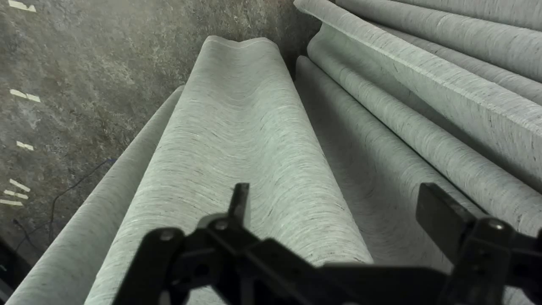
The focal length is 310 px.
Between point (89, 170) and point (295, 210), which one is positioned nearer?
point (295, 210)

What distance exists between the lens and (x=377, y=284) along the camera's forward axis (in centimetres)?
8.9

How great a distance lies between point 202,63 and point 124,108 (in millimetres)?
817

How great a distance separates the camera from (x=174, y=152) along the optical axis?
489 millimetres

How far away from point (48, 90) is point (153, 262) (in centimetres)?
172.2

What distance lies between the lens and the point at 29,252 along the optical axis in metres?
1.91

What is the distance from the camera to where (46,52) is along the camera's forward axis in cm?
137.1

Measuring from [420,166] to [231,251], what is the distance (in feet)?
1.37

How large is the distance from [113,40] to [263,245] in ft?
5.01

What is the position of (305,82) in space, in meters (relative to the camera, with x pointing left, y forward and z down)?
(-0.117, 1.081, -0.245)

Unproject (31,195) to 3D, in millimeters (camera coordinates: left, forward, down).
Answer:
(1323, 1713, 230)

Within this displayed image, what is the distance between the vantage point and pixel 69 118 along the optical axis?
1.52 meters

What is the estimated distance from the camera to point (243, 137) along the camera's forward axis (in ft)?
2.06

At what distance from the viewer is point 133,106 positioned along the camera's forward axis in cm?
151.0

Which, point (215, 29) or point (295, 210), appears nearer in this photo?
point (295, 210)

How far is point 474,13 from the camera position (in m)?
0.55

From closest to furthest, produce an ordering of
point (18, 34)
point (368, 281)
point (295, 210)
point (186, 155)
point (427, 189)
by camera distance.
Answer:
point (368, 281)
point (427, 189)
point (295, 210)
point (186, 155)
point (18, 34)

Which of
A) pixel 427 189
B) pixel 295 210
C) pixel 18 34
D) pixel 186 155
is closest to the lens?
pixel 427 189

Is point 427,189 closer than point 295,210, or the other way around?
point 427,189

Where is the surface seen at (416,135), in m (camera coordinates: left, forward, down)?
(-0.215, 0.462, -0.026)

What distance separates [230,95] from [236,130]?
0.17 meters

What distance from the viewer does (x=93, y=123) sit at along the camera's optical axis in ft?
5.05

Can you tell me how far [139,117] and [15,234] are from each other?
1124 millimetres
